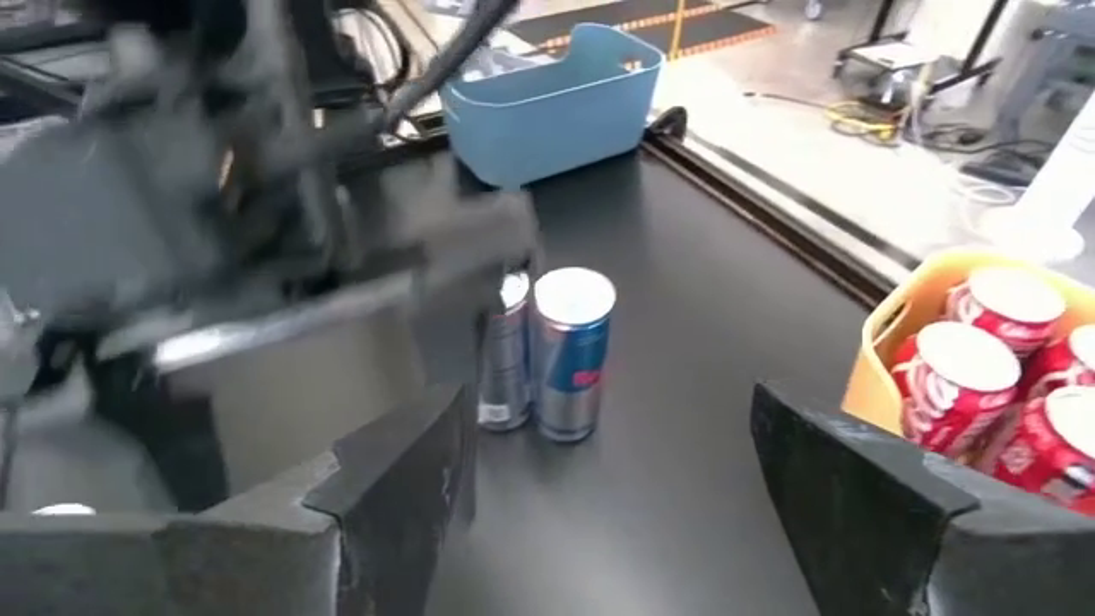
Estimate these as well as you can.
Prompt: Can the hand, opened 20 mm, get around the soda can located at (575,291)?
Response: No

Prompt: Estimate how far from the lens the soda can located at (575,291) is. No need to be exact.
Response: 368 mm

